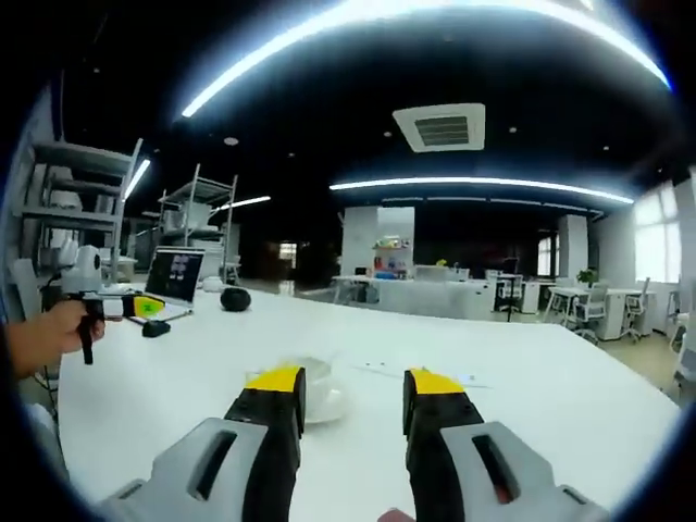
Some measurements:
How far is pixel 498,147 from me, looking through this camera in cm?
226.0 cm
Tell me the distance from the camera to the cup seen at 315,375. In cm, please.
28.9 cm
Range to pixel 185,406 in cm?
21.9 cm
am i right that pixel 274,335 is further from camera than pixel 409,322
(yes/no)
No
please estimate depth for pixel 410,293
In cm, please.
112.3 cm
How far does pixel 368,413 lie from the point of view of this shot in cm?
29.1 cm
